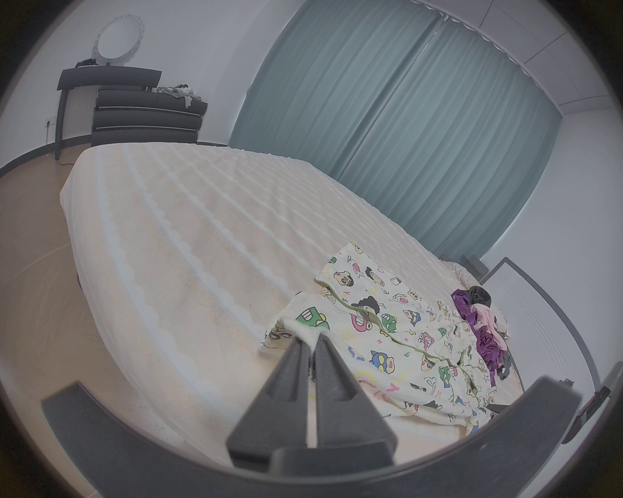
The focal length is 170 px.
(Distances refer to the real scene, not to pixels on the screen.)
Can you measure the spot at pixel 318,320 to the spot at pixel 268,250? Close to 0.137 m.
How far away does the spot at pixel 318,320 sit from the point where this was shot? About 0.206 m.
Tell me how far into the scene the spot at pixel 199,285 sits, measured from the camera. Estimated at 0.166 m.
quick q: the spot at pixel 219,218 under 0.5 m from the cam? yes
From where this photo was taken, how far away is the spot at pixel 266,117? Its depth is about 1.606 m.
Between the spot at pixel 268,250 and the spot at pixel 330,155, which is nearer the lens? That's the spot at pixel 268,250.
